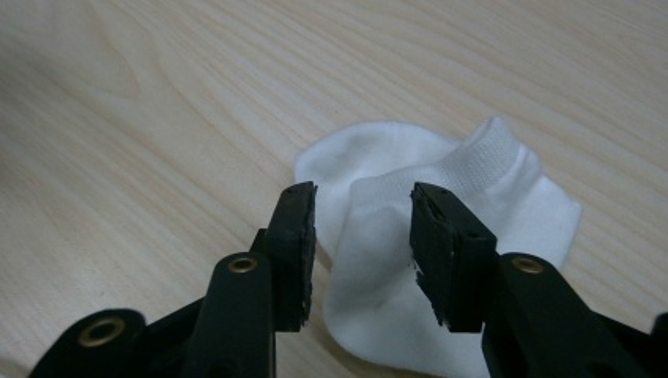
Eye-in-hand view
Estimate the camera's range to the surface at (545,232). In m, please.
About 0.125 m.
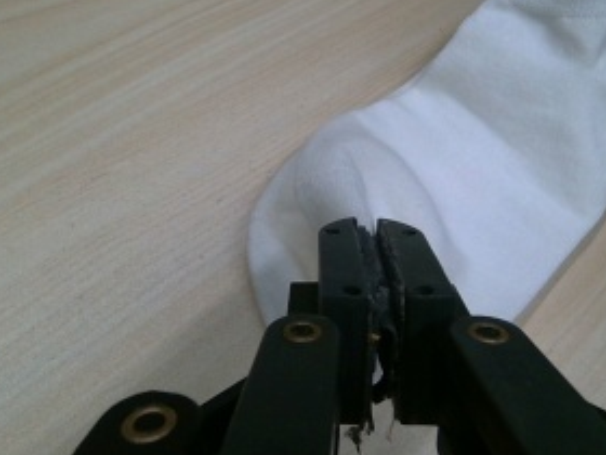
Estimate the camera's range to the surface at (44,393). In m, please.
About 0.114 m.
